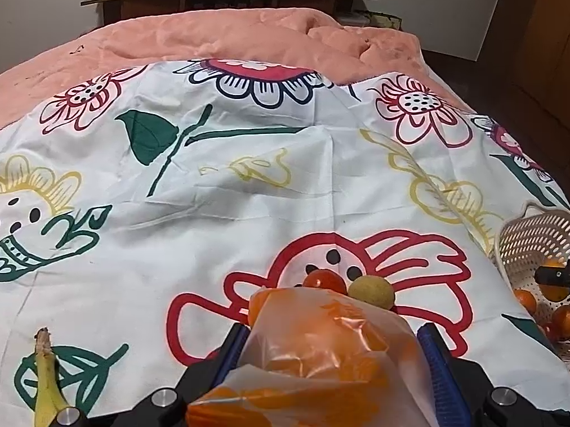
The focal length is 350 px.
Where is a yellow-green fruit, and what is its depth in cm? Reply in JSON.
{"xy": [372, 290], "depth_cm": 20.9}
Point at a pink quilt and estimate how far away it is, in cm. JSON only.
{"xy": [245, 32], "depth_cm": 70.5}
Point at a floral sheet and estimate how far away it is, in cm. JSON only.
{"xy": [223, 190], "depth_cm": 24.5}
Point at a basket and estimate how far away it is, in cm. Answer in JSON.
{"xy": [538, 235], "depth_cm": 36.6}
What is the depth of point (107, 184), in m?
0.348
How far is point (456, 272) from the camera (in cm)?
23.5
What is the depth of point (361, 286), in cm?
21.1
